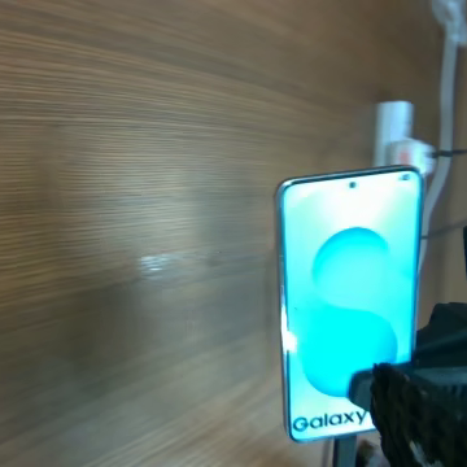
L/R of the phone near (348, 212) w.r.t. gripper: right
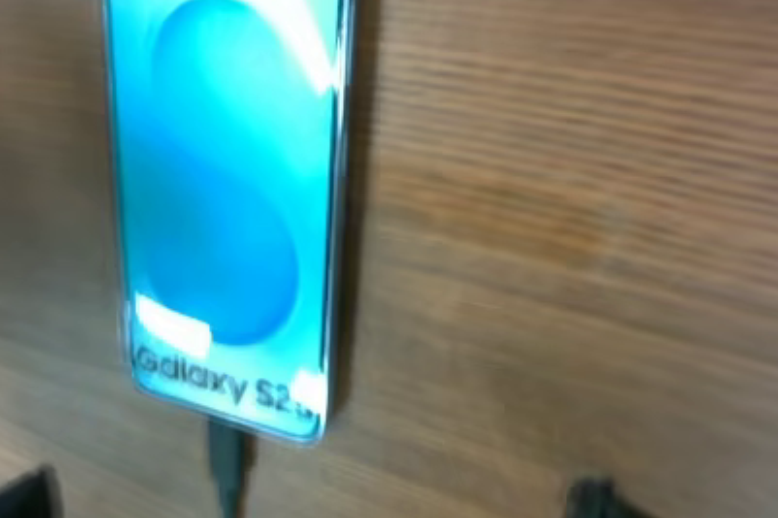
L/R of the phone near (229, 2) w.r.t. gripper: left
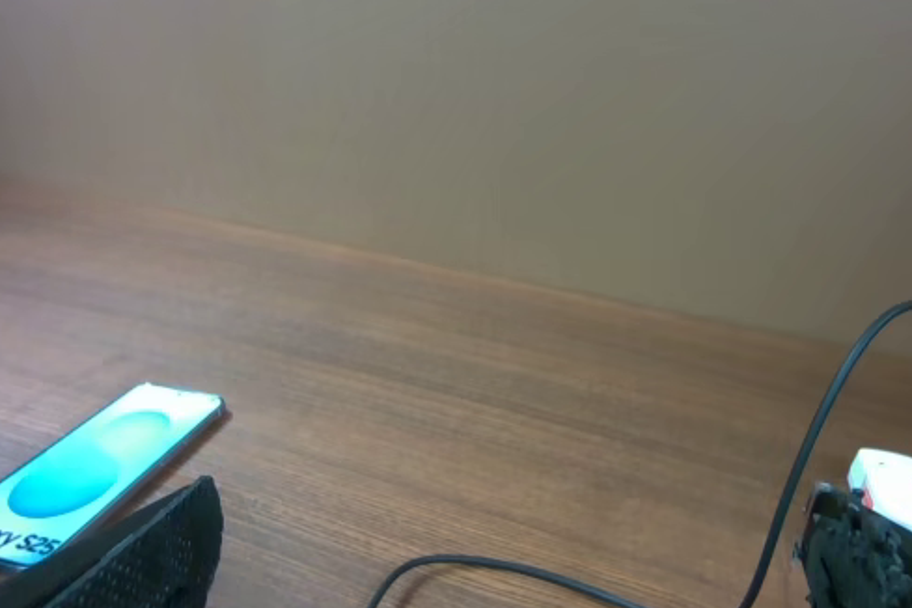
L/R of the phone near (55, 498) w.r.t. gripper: left
